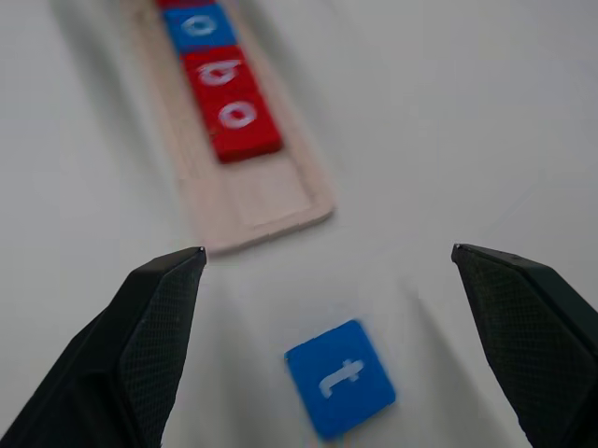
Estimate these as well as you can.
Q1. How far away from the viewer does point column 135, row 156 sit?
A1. approximately 15.2 centimetres

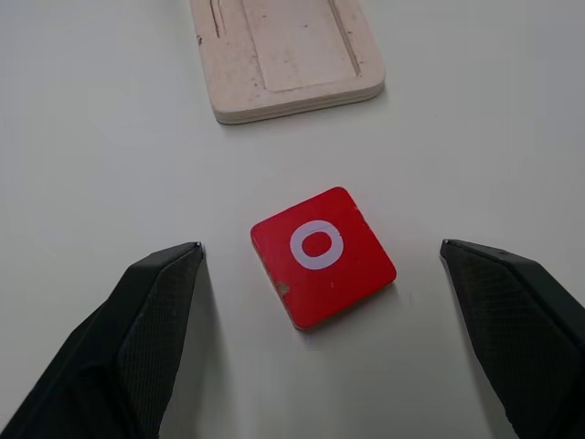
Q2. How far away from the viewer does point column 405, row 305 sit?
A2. approximately 9.8 centimetres

